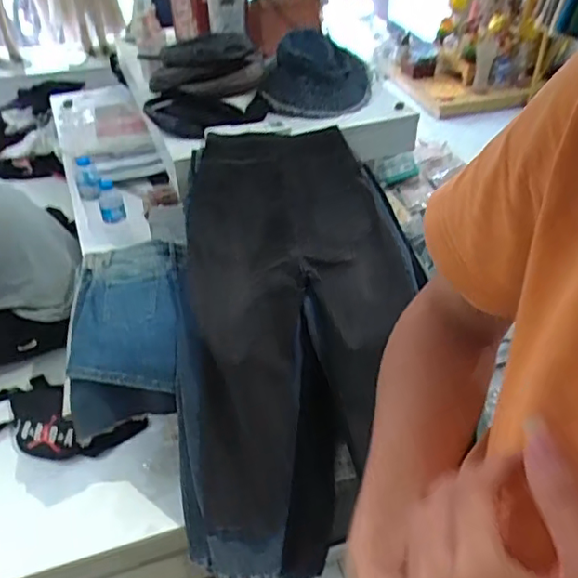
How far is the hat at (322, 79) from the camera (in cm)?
139.0
